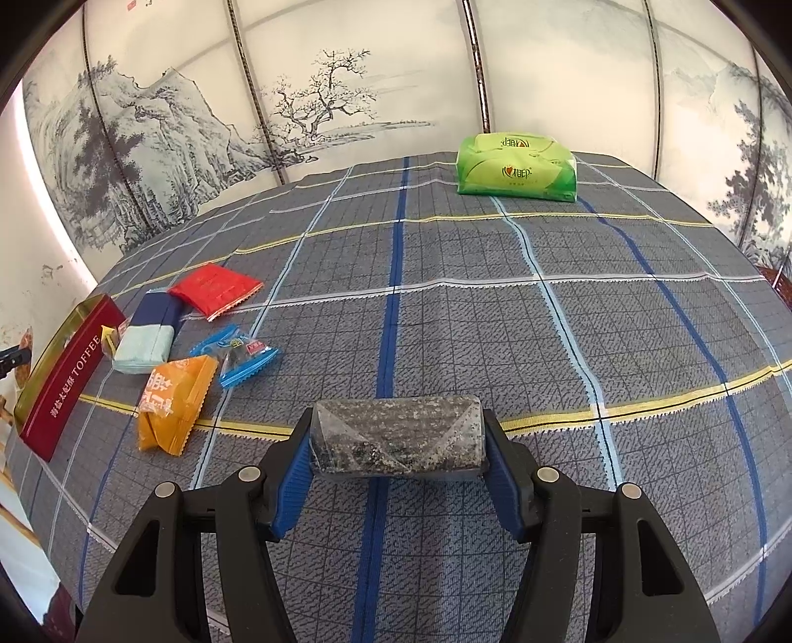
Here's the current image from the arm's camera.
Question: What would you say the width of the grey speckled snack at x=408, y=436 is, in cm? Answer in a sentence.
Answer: The span of the grey speckled snack at x=408, y=436 from edge to edge is 2.6 centimetres.

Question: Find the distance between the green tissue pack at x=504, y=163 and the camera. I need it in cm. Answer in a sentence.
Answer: Relative to the camera, the green tissue pack at x=504, y=163 sits at a depth of 26.8 centimetres.

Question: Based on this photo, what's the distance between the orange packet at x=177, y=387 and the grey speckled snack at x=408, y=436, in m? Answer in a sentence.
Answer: The grey speckled snack at x=408, y=436 lies at a distance from the orange packet at x=177, y=387 of about 0.139 metres.

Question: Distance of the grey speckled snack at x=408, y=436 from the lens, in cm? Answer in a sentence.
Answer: The camera is separated from the grey speckled snack at x=408, y=436 by 9.7 centimetres.

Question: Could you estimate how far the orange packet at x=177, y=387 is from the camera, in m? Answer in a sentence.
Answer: The orange packet at x=177, y=387 lies at roughly 0.142 metres from the camera.

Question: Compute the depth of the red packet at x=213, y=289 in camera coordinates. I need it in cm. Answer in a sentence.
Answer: The red packet at x=213, y=289 appears at a camera distance of 24.2 centimetres.

